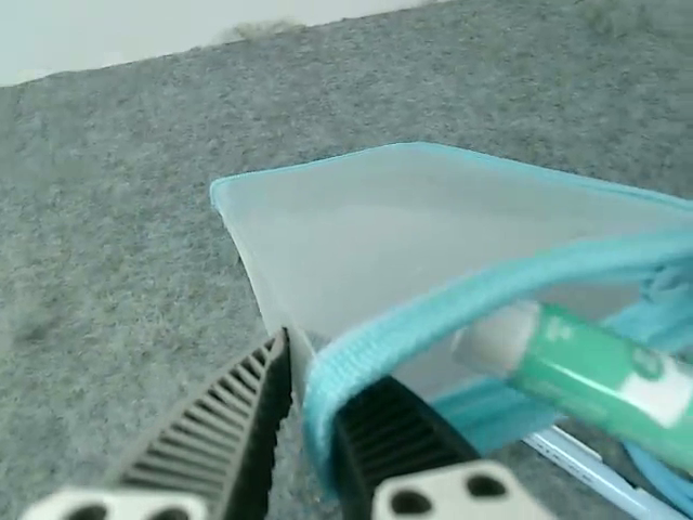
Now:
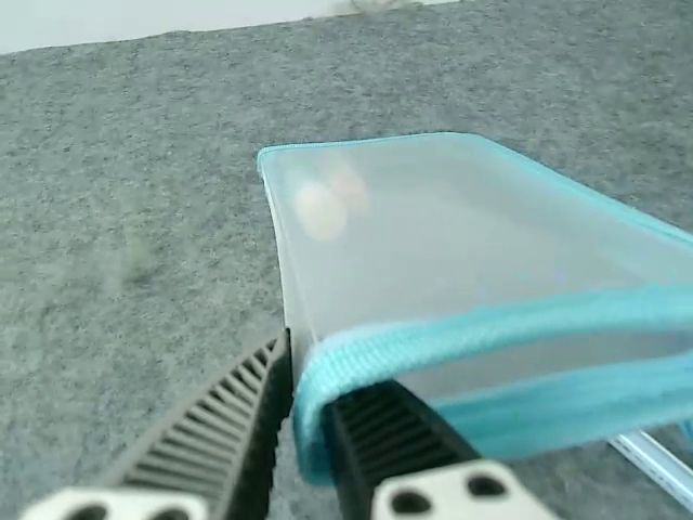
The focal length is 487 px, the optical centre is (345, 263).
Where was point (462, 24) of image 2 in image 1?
[345, 42]
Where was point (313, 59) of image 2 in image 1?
[202, 88]
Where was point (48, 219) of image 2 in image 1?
out of view
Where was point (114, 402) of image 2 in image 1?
[13, 469]
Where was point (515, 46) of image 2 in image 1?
[395, 59]
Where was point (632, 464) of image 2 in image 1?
[529, 445]
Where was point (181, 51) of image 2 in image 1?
[66, 92]
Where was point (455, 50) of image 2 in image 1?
[339, 68]
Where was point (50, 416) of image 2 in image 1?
out of view
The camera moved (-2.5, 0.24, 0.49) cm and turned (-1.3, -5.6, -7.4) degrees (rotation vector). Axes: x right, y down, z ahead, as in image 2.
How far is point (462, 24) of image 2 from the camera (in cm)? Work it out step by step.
Match in image 1: (345, 42)
Lens distortion: small
Without the rotation = (345, 42) rotated by (1.3, 5.6, 7.4) degrees = (423, 32)
Disparity in x = 423 - 462 = -39 px
Pixels from centre = 423 - 345 = 78 px
Depth = (focal length * move right - pixels from centre * move ahead) / disparity = (487 * (-2.5) - 78 * 0.49) / (-39) = (-1217.5 - 38.22) / (-39) = -1255.72 / (-39) = 32.2 cm
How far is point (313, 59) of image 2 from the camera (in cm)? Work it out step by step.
Match in image 1: (202, 88)
Lens distortion: small
Without the rotation = (202, 88) rotated by (1.3, 5.6, 7.4) degrees = (275, 66)
Disparity in x = 275 - 313 = -38 px
Pixels from centre = 275 - 345 = -70 px
Depth = (focal length * move right - pixels from centre * move ahead) / disparity = (487 * (-2.5) - (-70) * 0.49) / (-38) = (-1217.5 - (-34.3)) / (-38) = -1183.2 / (-38) = 31.1 cm
